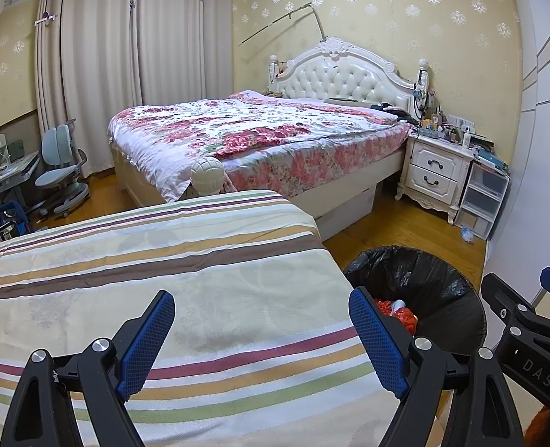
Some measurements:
Point (370, 330) appears at a camera distance of 90mm.
In this photo, of point (195, 141) and point (333, 170), the one closer to the camera is point (195, 141).
The direct distance between point (304, 76) and point (451, 177) works out to 1846mm.
The camera's distance to point (304, 76) comes out to 2382mm.
Along the camera's viewing axis, point (166, 254) is 305mm out.
Point (451, 177) lies at roughly 1427mm from the camera.
The camera is separated from point (126, 172) by 1589mm.
The direct distance between point (370, 330) and point (195, 141) works out to 819mm.
